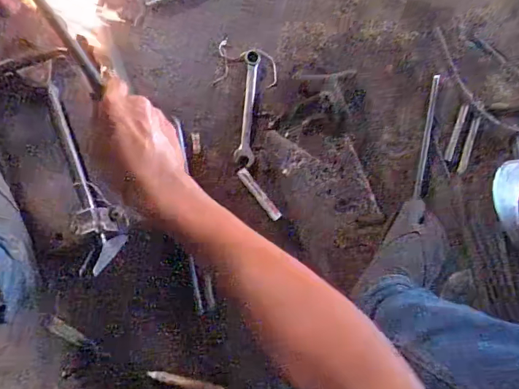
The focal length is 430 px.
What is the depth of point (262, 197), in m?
0.68
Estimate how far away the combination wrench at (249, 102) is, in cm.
70.6
